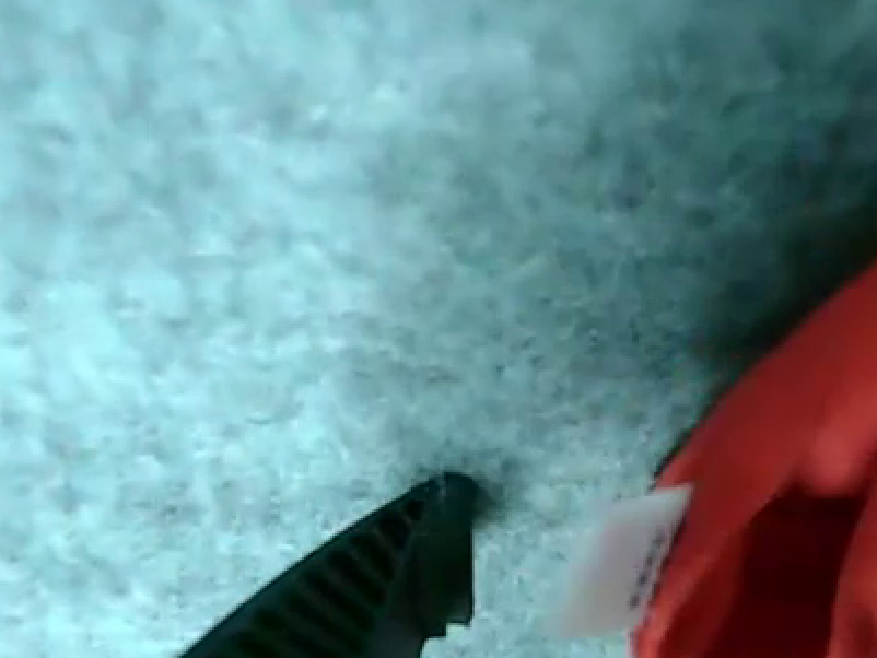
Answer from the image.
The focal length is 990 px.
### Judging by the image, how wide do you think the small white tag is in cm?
1.1 centimeters.

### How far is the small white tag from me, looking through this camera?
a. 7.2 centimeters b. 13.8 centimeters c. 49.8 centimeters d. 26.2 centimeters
b

